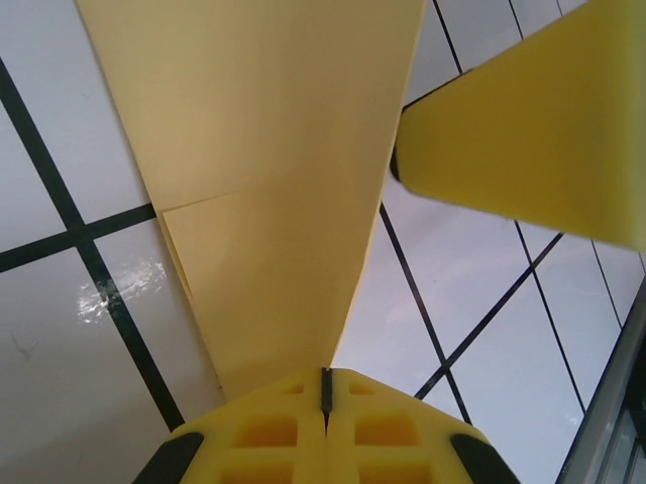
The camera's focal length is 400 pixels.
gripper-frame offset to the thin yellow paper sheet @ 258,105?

Left by 0.9 in, up by 2.2 in and forward by 2.6 in.

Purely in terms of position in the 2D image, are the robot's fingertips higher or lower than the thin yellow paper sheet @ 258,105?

Lower.

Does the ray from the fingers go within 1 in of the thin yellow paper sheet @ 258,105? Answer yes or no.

No.

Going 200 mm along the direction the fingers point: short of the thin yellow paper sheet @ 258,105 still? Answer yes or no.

No.

